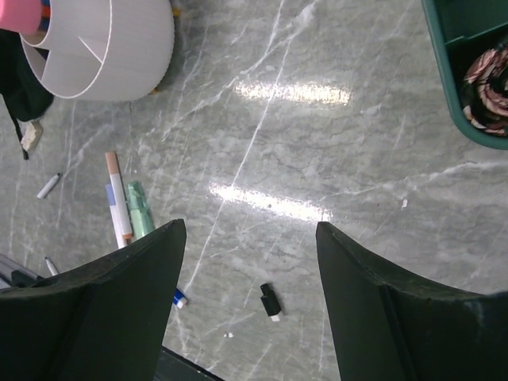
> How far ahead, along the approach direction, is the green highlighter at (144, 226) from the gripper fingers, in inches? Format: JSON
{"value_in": 5.6}
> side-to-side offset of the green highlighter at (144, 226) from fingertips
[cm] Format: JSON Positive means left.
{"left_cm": 14.9}
